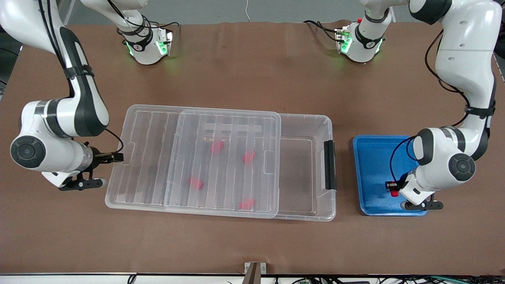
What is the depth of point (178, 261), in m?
0.981
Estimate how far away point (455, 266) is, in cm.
95.2
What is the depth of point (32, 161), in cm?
55.3
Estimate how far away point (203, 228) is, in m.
1.025
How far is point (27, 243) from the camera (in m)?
1.006
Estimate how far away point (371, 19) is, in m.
1.062
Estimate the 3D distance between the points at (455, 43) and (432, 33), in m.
0.893
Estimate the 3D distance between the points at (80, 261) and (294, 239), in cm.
81.9
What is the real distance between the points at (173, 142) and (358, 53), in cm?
95.2
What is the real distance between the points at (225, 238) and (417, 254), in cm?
72.5
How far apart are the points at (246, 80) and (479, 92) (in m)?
0.863
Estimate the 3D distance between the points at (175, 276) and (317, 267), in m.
0.533
